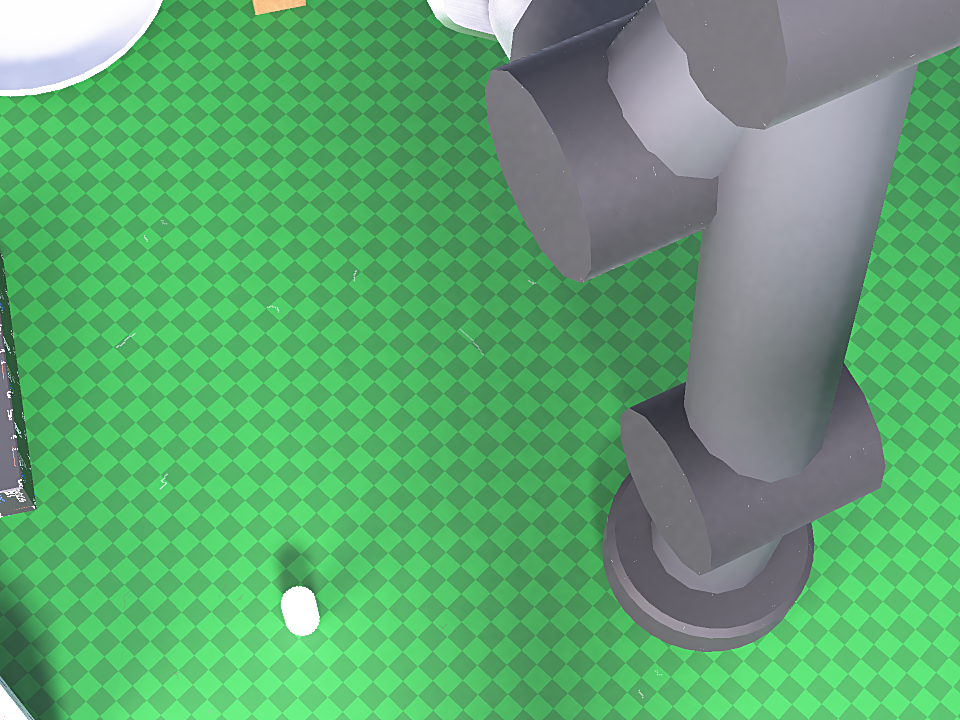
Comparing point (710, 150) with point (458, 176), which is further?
point (458, 176)

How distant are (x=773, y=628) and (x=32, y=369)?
44.1 centimetres

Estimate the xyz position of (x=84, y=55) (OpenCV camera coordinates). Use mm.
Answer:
(-246, -190, 1039)

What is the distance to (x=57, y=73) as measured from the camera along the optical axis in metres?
1.029

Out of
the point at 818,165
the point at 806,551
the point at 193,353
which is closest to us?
the point at 818,165

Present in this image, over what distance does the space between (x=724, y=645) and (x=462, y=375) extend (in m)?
0.214

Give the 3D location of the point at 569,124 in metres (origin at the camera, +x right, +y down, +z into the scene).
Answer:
(0.031, -0.081, 0.574)

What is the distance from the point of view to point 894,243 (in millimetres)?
1003

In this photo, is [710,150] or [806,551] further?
[806,551]

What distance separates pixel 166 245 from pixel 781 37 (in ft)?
1.919

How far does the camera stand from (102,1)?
105.9 cm

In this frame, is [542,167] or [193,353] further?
[193,353]

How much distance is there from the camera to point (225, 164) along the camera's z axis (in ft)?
3.331

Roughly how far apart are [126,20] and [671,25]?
586 mm

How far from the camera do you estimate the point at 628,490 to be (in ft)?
2.936

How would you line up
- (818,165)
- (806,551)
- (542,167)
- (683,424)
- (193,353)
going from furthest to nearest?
(193,353), (806,551), (683,424), (542,167), (818,165)

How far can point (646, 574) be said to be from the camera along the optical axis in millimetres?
875

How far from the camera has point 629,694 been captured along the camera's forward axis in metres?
0.884

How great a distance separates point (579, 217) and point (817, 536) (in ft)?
1.309

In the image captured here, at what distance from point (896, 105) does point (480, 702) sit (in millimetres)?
449

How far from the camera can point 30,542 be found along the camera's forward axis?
2.990 feet

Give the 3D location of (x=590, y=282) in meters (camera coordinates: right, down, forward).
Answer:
(0.065, -0.046, 0.987)

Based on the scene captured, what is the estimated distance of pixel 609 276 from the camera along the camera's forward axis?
989 millimetres
